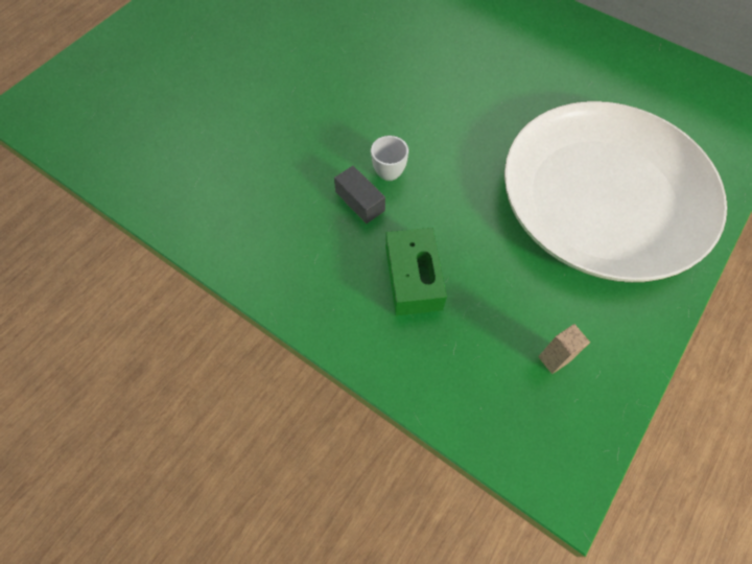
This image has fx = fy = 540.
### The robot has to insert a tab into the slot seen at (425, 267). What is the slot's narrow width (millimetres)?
roughly 18 mm

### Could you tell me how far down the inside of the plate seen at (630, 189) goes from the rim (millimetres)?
roughly 30 mm

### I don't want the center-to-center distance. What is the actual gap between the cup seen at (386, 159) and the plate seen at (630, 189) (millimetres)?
roughly 122 mm

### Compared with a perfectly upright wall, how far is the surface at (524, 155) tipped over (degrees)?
roughly 61 deg

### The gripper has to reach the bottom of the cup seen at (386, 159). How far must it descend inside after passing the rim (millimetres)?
roughly 39 mm

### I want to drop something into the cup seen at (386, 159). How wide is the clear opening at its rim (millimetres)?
roughly 42 mm

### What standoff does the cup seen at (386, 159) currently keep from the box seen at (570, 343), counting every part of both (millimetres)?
roughly 278 mm

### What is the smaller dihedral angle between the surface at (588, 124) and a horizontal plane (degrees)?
roughly 27 deg

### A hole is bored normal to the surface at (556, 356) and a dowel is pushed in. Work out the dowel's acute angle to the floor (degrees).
roughly 0 deg

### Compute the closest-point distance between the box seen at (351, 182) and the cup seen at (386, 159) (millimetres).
roughly 22 mm

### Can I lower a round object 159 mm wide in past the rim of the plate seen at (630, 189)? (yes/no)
yes

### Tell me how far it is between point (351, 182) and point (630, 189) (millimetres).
roughly 359 mm

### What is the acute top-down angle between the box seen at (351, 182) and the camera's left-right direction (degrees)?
roughly 50 deg

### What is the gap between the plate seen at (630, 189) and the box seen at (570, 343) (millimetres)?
roughly 87 mm

